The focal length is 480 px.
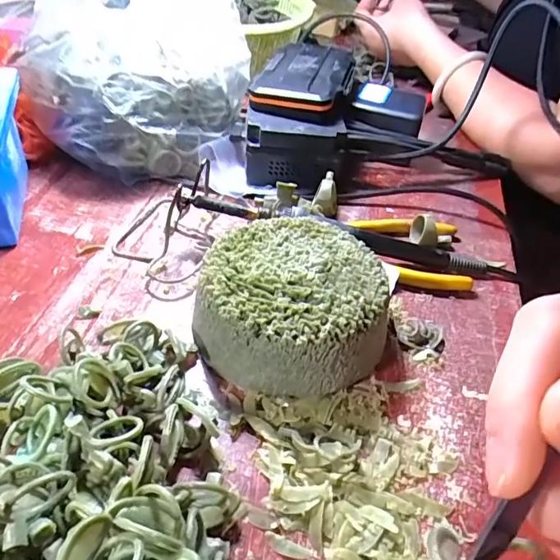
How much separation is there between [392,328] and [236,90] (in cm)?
25.6

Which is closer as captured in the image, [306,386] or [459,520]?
[459,520]

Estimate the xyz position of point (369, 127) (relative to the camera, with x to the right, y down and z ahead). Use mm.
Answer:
(77, -130, 407)

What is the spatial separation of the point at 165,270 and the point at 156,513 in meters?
0.173

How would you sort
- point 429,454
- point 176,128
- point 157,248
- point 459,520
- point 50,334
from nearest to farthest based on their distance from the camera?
1. point 459,520
2. point 429,454
3. point 50,334
4. point 157,248
5. point 176,128

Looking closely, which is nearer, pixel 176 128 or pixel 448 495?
pixel 448 495

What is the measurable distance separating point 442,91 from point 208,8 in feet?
0.834

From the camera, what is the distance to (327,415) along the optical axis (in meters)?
0.235

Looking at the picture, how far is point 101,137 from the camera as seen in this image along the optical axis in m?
0.355

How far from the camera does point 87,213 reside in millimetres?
356

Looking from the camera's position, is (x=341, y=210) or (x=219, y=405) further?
(x=341, y=210)

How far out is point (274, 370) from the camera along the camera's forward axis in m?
0.236

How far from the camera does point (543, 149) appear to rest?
1.384 feet

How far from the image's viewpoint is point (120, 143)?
1.174 feet

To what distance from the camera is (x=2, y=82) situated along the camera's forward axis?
1.070 feet

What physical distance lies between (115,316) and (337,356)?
0.134 meters

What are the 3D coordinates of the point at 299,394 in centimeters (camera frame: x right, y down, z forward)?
(1.0, 5.8, 24.3)

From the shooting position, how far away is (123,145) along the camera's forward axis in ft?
1.183

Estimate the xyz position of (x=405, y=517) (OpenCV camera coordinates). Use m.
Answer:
(0.053, 0.102, 0.203)

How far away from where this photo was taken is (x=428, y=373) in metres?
0.265

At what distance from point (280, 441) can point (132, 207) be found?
0.224m

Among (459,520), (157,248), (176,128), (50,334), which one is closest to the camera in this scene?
(459,520)

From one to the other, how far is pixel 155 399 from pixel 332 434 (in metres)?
0.085
